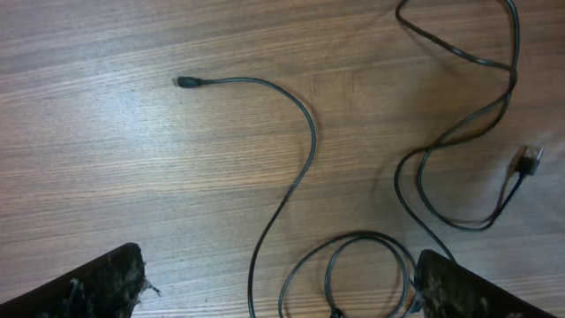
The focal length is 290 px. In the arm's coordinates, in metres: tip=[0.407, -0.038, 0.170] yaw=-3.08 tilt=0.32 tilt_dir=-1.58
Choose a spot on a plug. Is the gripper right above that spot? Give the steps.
Plug: at (528, 162)
Where the gripper would land: (277, 169)
Offset right in the image: about 0.247 m
Offset up in the image: about 0.008 m
Image right, in the arm's axes = (cos(yaw), sin(yaw)) = (cos(-3.08), sin(-3.08)) = (-0.998, -0.062)
Image up, in the arm's axes = (-sin(yaw), cos(yaw)) = (0.062, -0.998)
Move = offset right * image right + offset up * image up = 0.247 * (-0.998, -0.062) + 0.008 * (0.062, -0.998) = (-0.246, -0.023) m
Target = tip + move = (0.407, -0.038) + (-0.246, -0.023) = (0.161, -0.061) m
Length of the move = sqrt((-0.246)^2 + (-0.023)^2) = 0.247 m
Lined up (within 0.02 m)? 0.247 >= 0.02, so no
